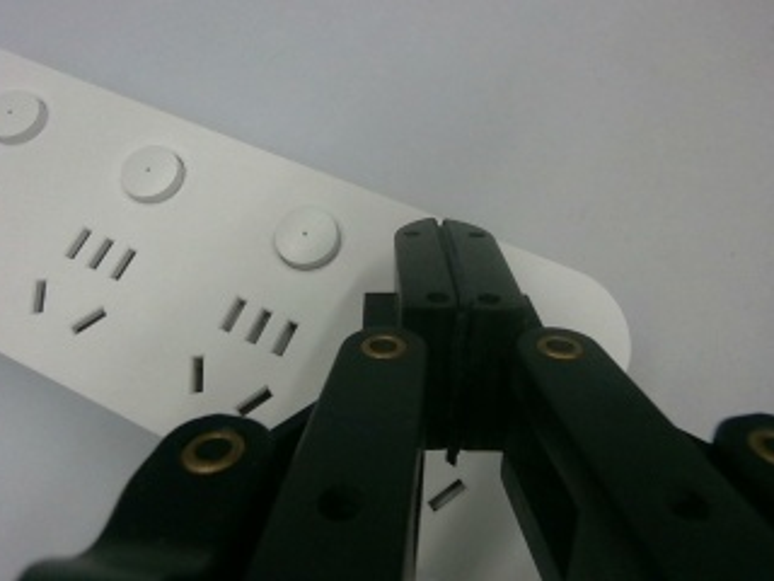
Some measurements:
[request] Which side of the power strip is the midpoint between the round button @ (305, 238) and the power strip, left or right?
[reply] right
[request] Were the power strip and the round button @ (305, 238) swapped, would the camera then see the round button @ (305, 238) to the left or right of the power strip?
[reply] left
